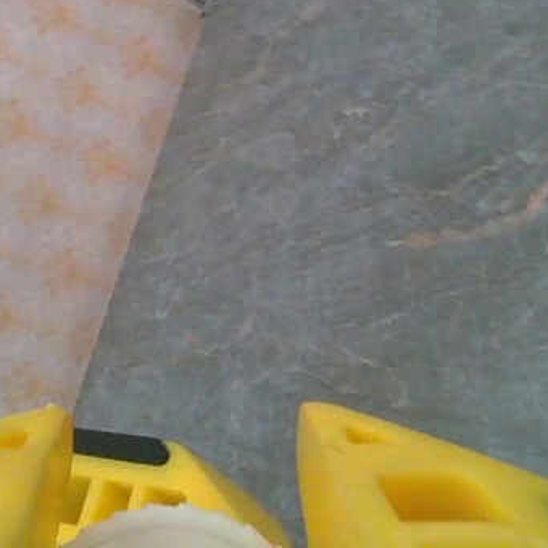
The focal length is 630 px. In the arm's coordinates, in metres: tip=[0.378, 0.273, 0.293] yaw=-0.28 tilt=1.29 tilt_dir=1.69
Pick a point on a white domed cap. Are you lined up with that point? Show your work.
White domed cap: at (155, 545)
Going straight down, the gripper lands: right of the picture
Offset right in the picture ≈ 0.007 m, after correcting for the viewing angle (in raw pixels, the point is left of the landing spot)
Offset up in the picture ≈ -0.017 m
Picture right, in the arm's axes = (cos(yaw), sin(yaw)) = (cos(-0.28), sin(-0.28)) = (0.961, -0.276)
Picture up, in the arm's axes = (-sin(yaw), cos(yaw)) = (0.276, 0.961)
Move = offset right * picture right + offset up * picture up = 0.007 * (0.961, -0.276) + (-0.017) * (0.276, 0.961) = (0.002, -0.018) m
Goal = tip + move = (0.378, 0.273) + (0.002, -0.018) = (0.380, 0.255) m
Length of the move = sqrt(0.002^2 + (-0.018)^2) = 0.018 m
Lined up (within 0.02 m)? 0.018 < 0.02, so yes
